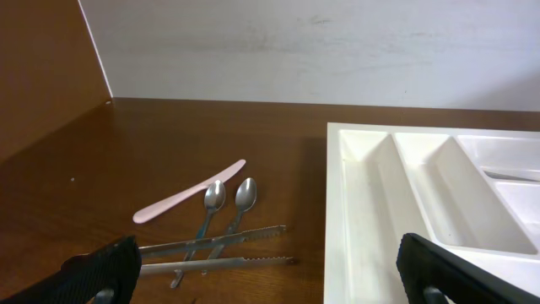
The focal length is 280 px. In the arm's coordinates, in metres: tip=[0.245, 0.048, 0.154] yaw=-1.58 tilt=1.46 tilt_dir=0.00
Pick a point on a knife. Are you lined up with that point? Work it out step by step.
Knife: pixel (148, 212)
Going straight down, the gripper lands: below the picture
Gap right in the picture ≈ -0.161 m
Gap up in the picture ≈ 0.189 m
Picture right, in the arm's axes = (cos(yaw), sin(yaw)) = (cos(-1.58), sin(-1.58)) = (-0.009, -1.000)
Picture up, in the arm's axes = (-sin(yaw), cos(yaw)) = (1.000, -0.009)
Move = gap right × picture right + gap up × picture up = -0.161 × (-0.009, -1.000) + 0.189 × (1.000, -0.009) = (0.190, 0.159) m
Target = tip + move = (0.245, 0.048) + (0.190, 0.159) = (0.435, 0.207) m
Distance to move = √(0.190² + 0.159²) = 0.248 m
Lined up (within 0.02 m)? 0.248 ≥ 0.02, so no
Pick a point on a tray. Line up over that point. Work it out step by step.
Tray: pixel (409, 184)
Going straight down, the gripper lands: below the picture
Gap right in the picture ≈ 0.150 m
Gap up in the picture ≈ 0.177 m
Picture right, in the arm's axes = (cos(yaw), sin(yaw)) = (cos(-1.58), sin(-1.58)) = (-0.009, -1.000)
Picture up, in the arm's axes = (-sin(yaw), cos(yaw)) = (1.000, -0.009)
Move = gap right × picture right + gap up × picture up = 0.150 × (-0.009, -1.000) + 0.177 × (1.000, -0.009) = (0.176, -0.152) m
Target = tip + move = (0.245, 0.048) + (0.176, -0.152) = (0.421, -0.104) m
Distance to move = √(0.176² + (-0.152)²) = 0.233 m
Lined up before the move (within 0.02 m)? 0.233 ≥ 0.02, so no
